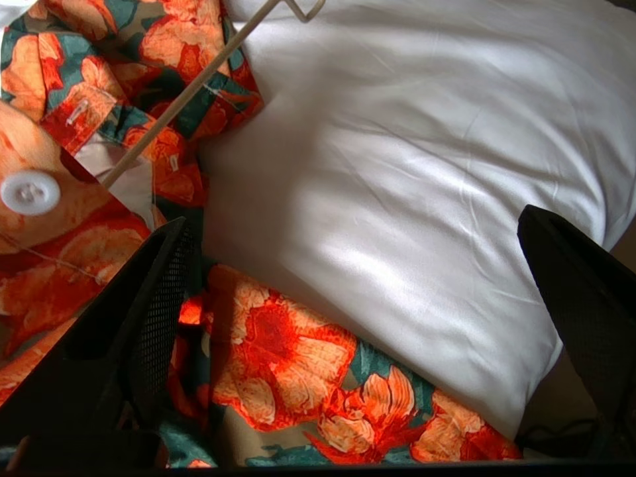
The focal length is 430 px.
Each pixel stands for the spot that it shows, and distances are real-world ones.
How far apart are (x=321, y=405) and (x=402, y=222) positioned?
12.8 cm

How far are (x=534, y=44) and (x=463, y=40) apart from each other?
0.177 feet

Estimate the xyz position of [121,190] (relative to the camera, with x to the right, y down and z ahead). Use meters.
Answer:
(-0.126, -0.030, 0.274)

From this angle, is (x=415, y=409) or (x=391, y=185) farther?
(x=391, y=185)

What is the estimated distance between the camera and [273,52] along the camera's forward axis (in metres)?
0.343

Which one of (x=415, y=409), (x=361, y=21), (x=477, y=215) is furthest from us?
(x=361, y=21)

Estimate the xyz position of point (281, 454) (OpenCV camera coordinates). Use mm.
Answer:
(-22, 123, 243)

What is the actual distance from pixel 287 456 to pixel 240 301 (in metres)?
0.092

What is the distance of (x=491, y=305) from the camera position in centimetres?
27.6

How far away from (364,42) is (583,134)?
176 mm

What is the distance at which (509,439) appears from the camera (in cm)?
26.9

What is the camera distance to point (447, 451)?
9.90 inches

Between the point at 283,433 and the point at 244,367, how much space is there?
0.045 m

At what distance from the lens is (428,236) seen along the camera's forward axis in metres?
0.287

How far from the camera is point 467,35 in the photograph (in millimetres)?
332

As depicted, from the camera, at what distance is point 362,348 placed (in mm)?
259

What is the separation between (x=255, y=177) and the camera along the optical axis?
0.312 meters

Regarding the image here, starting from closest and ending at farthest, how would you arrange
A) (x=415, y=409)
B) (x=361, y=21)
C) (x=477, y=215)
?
(x=415, y=409), (x=477, y=215), (x=361, y=21)

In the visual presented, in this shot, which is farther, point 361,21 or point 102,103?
point 361,21

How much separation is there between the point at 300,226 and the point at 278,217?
0.017 meters

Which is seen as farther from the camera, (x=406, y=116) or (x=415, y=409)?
(x=406, y=116)

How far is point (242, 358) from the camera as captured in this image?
0.867ft

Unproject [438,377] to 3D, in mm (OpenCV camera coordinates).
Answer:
(73, 85, 263)
